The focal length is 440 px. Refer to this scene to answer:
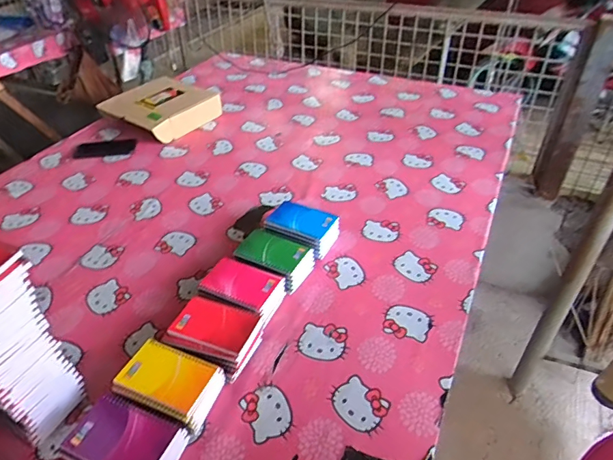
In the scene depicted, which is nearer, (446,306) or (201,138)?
(446,306)

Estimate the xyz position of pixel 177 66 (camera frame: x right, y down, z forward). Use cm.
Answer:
(-65.6, -83.3, 224.0)

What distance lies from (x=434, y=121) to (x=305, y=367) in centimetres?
103.9

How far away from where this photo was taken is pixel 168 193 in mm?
1132

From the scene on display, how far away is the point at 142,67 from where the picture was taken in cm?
225.1

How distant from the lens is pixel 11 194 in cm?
114.4

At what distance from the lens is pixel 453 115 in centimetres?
152.1

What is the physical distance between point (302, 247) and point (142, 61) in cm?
180.3

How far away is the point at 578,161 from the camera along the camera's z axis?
2.017 meters

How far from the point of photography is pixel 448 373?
0.716 metres

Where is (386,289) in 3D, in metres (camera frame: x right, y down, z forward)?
(0.156, 0.116, 0.863)

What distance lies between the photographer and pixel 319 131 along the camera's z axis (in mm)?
1383

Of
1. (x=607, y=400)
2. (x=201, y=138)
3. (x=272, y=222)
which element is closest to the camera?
(x=272, y=222)

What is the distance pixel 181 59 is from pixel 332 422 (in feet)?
6.587

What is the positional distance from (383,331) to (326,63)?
140.4 cm

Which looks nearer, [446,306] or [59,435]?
[59,435]

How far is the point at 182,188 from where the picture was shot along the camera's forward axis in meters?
1.150

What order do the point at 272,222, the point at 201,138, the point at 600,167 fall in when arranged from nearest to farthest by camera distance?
the point at 272,222 < the point at 201,138 < the point at 600,167

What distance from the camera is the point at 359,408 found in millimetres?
668

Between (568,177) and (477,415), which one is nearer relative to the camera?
(477,415)

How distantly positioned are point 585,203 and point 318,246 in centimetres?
166.0

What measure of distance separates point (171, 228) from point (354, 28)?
46.65 inches

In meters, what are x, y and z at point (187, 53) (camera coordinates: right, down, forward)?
(-0.585, -0.867, 2.160)
